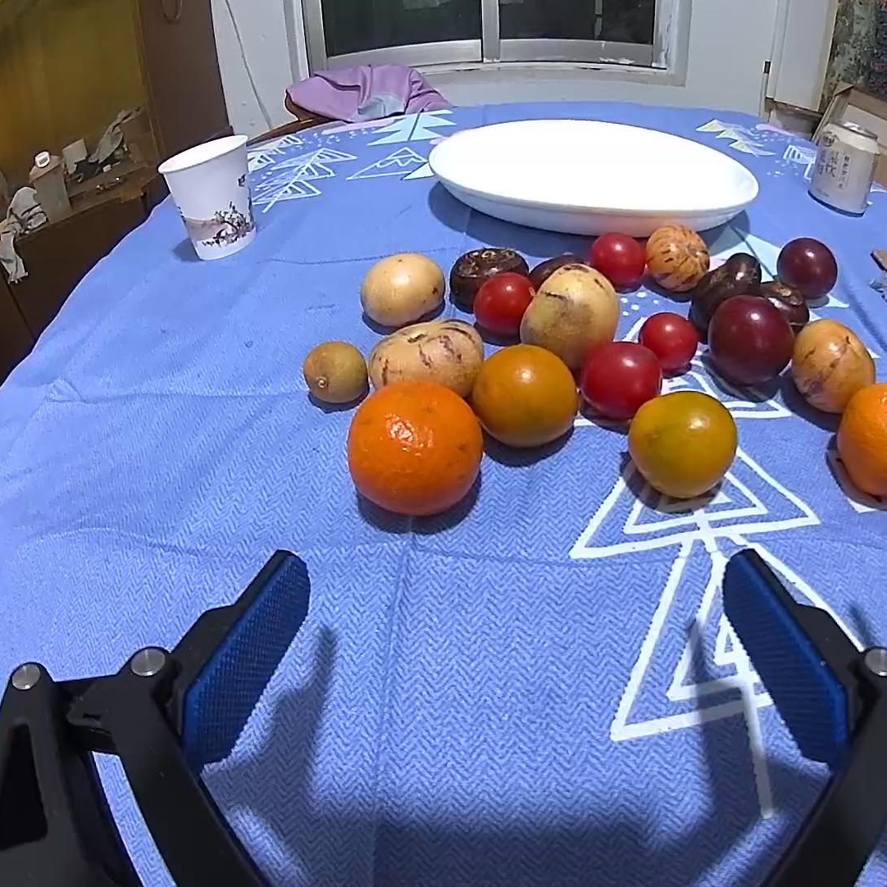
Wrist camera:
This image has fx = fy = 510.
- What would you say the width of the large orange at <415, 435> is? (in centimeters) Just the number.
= 4.3
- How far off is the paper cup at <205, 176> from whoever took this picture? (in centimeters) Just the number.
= 27.8
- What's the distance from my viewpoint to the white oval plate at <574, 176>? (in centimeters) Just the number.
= 39.2
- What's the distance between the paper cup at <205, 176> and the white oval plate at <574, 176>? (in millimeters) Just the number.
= 294
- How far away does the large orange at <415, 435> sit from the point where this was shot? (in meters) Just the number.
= 0.151
